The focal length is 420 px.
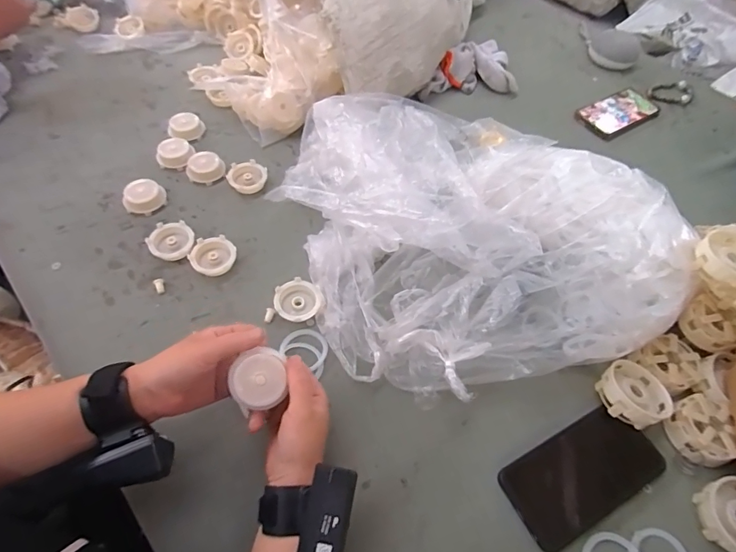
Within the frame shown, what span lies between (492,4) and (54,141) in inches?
38.16

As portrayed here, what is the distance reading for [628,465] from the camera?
42.7 cm

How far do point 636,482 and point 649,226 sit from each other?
0.272 m

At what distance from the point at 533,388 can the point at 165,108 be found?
687mm

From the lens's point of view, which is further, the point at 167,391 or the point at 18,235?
the point at 18,235

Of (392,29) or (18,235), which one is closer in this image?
(18,235)

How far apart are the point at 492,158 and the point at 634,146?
35.4 centimetres

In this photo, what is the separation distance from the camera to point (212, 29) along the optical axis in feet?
2.628

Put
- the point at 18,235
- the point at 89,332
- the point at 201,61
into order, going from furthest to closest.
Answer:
the point at 201,61 > the point at 18,235 > the point at 89,332

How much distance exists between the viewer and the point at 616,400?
0.440 m

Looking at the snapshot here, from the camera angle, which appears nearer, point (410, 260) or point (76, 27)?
point (410, 260)

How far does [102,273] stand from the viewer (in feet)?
1.682

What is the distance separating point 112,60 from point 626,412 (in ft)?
3.123

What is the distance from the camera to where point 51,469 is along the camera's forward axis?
0.325 meters

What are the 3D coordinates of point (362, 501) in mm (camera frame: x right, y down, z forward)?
(-5, 214, 399)

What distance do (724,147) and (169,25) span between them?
1.043m

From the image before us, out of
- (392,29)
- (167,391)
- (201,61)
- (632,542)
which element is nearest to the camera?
(167,391)

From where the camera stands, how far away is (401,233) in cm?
44.4

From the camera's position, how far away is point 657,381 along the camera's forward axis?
18.58 inches

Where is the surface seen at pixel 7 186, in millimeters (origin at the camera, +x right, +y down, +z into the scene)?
(-499, -124, 573)

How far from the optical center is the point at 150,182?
56.6 centimetres

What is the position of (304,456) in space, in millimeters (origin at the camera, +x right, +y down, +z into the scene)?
(-53, 151, 351)

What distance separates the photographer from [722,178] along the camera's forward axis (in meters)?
0.713
